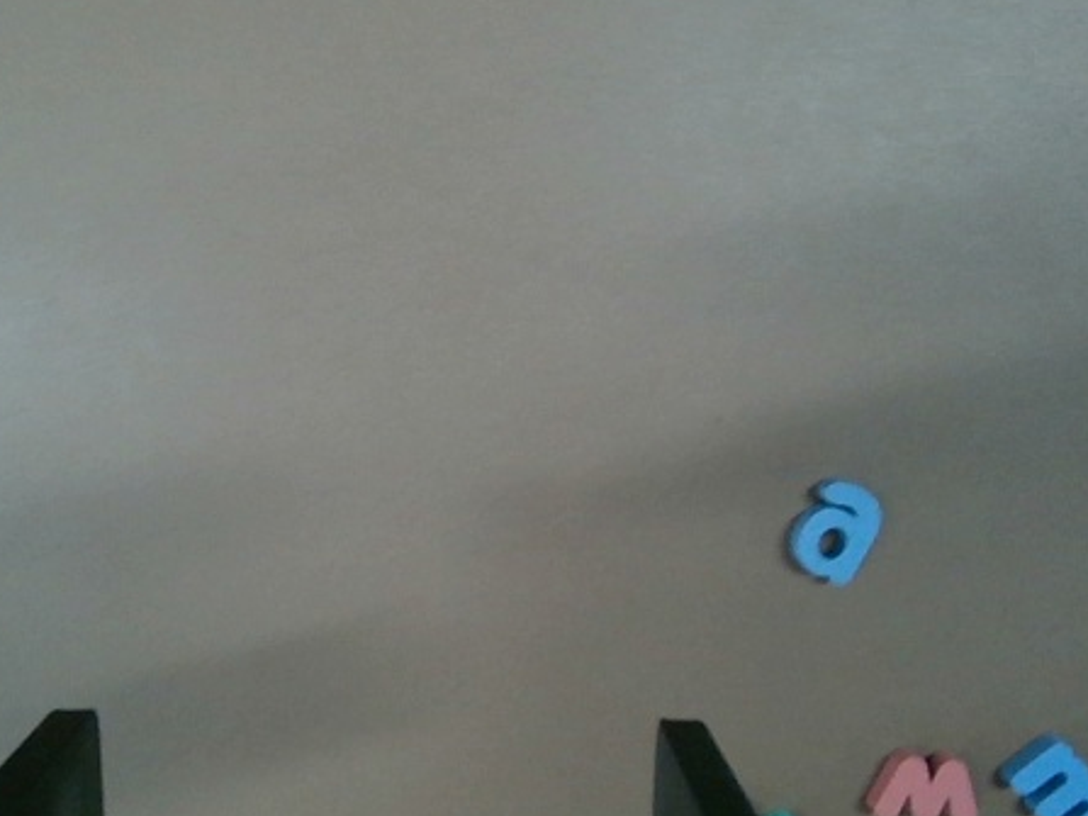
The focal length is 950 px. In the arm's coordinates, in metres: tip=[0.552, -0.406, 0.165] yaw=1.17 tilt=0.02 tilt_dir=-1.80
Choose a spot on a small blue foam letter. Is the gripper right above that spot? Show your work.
Small blue foam letter: at (833, 537)
Where the gripper would land: (420, 540)
Error right in the image ~ 0.143 m
Error up in the image ~ 0.000 m
Image right, in the arm's axes = (cos(yaw), sin(yaw)) = (cos(1.17), sin(1.17)) = (0.390, 0.921)
Image up, in the arm's axes = (-sin(yaw), cos(yaw)) = (-0.921, 0.390)
Move = error right * image right + error up * image up = 0.143 * (0.390, 0.921) + 0.000 * (-0.921, 0.390) = (0.056, 0.132) m
New position = tip + move = (0.552, -0.406) + (0.056, 0.132) = (0.608, -0.274) m
Distance to move = sqrt(0.056**2 + 0.132**2) = 0.143 m
Lined up (within 0.02 m)? 0.143 >= 0.02, so no
